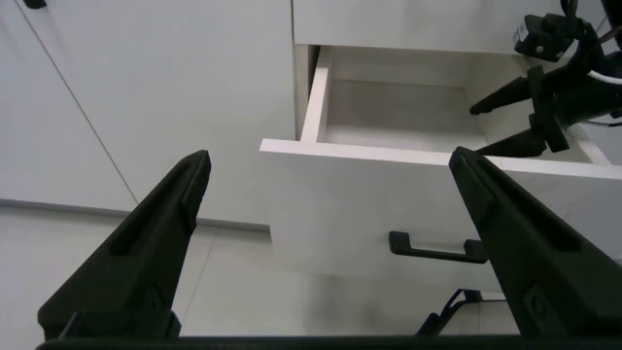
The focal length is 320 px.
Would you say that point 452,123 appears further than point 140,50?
Yes

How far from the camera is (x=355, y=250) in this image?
1.245 ft

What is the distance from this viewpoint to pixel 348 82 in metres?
0.701

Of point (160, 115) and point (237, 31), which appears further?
point (160, 115)

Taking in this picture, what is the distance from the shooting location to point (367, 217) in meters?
0.336

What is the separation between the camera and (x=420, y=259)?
1.240 feet

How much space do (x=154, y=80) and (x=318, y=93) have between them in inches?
11.03

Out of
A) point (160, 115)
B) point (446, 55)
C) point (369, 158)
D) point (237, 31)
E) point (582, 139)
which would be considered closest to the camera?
point (369, 158)

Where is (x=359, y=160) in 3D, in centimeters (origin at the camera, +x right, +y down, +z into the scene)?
(4.3, -1.8, 28.3)

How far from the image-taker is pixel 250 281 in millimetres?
754

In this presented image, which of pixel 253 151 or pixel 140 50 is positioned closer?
pixel 140 50

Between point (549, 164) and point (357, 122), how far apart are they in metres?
0.362

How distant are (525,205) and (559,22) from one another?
31.7 cm

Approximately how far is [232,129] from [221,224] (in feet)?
1.188

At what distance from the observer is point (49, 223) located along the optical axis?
880 mm

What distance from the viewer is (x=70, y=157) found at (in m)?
0.661

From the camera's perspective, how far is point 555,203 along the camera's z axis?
296 mm

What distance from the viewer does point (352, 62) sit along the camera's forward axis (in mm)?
676

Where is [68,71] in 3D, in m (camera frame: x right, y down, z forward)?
(-0.396, -0.180, 0.515)

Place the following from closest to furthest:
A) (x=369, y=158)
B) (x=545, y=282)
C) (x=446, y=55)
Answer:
(x=545, y=282) < (x=369, y=158) < (x=446, y=55)

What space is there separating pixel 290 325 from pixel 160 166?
43.4cm

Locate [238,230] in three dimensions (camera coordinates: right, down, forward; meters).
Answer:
(-0.191, 0.133, 0.843)

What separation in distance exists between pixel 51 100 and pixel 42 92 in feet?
0.054
